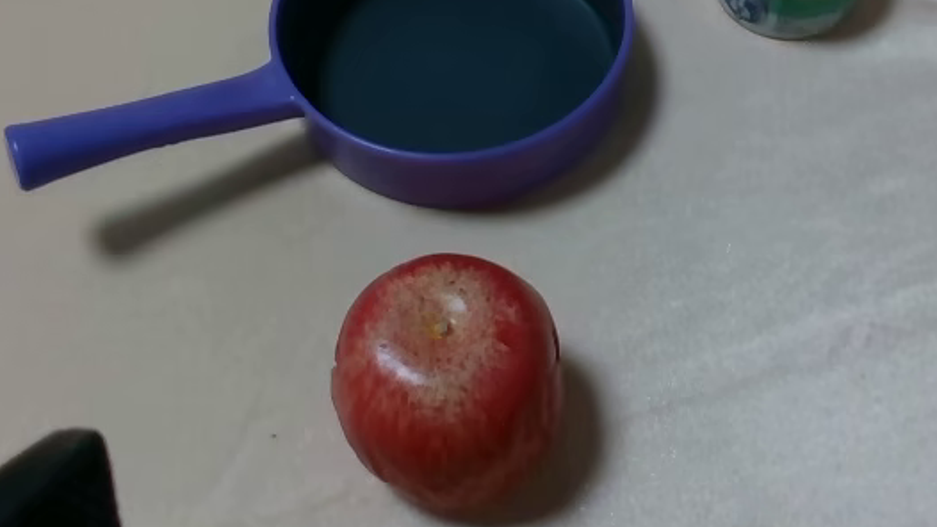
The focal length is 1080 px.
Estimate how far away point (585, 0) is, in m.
0.48
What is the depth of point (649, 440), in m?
0.38
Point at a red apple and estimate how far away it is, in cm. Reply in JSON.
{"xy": [449, 378], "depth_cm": 31.8}
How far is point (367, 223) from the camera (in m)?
0.43
